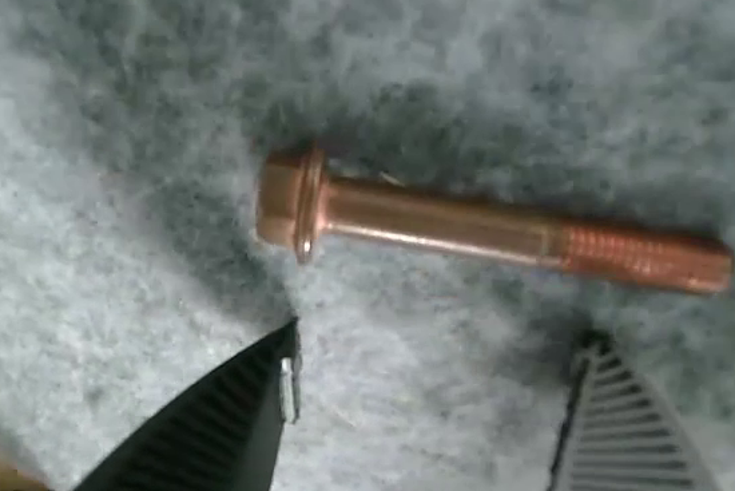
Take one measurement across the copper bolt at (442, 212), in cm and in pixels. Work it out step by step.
Physical size ≈ 6.8 cm
Opposite edges: (257, 198), (690, 233)
Size in the image = √((690 − 257)² + (233 − 198)²) = 434 px
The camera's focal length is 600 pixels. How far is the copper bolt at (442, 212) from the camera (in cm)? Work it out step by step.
Depth = focal length × physical size ÷ size in the image = 600 × 6.8 ÷ 434 = 9.4 cm
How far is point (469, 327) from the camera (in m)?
0.11
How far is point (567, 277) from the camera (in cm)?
10.3
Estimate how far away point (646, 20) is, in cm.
8.0
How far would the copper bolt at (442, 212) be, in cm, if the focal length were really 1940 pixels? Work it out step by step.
Depth = focal length × physical size ÷ size in the image = 1940 × 6.8 ÷ 434 = 30.4 cm
